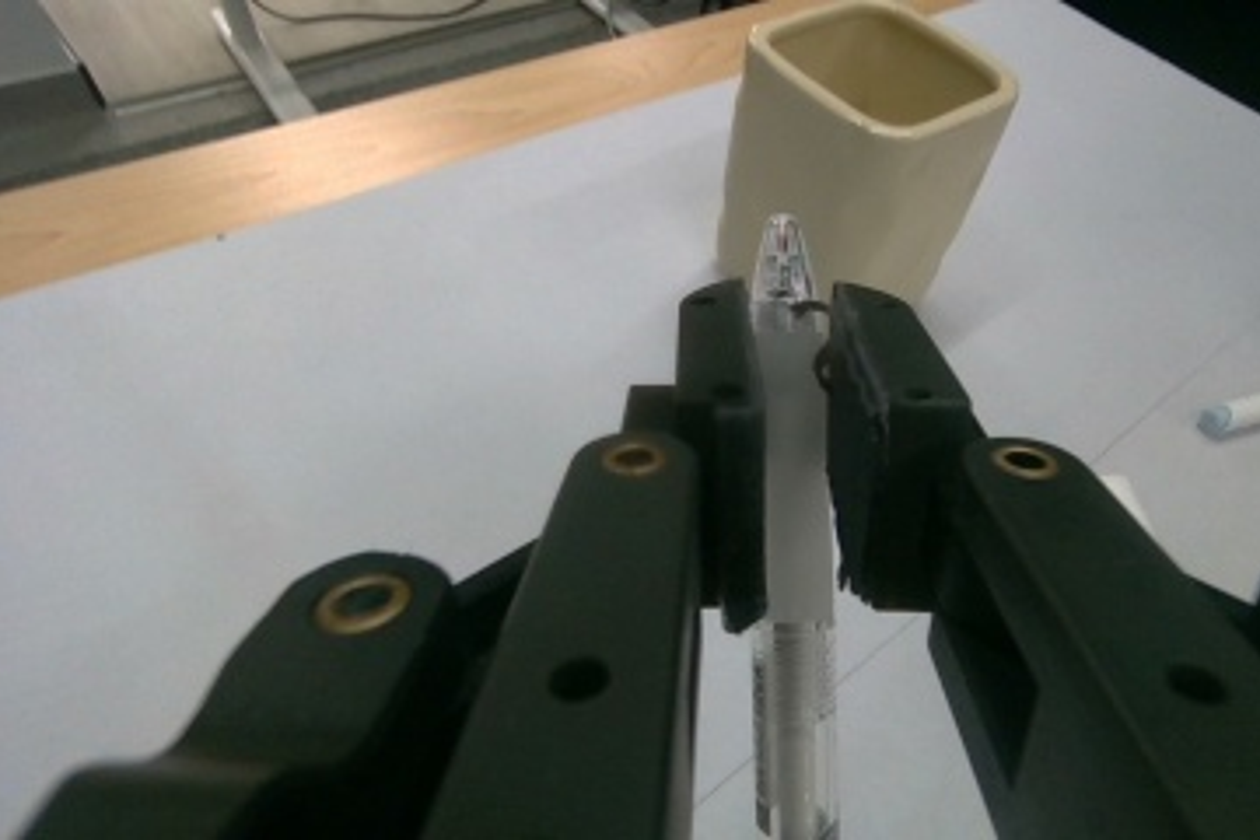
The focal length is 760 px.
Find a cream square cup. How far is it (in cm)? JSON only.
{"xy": [873, 141], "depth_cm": 23.8}
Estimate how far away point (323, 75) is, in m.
1.441
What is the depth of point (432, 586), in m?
0.064
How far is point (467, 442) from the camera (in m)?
0.274
